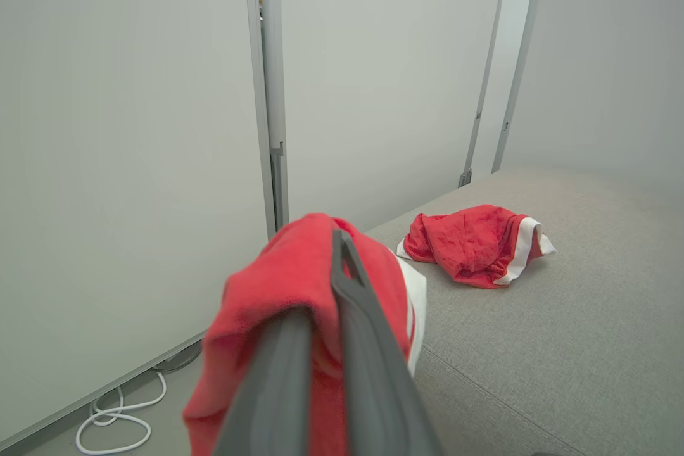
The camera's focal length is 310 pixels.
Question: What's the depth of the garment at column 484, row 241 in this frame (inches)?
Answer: ~17.8 in.

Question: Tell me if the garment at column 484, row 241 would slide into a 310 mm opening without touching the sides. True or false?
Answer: True.

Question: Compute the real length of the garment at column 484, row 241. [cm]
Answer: ~18.5 cm.

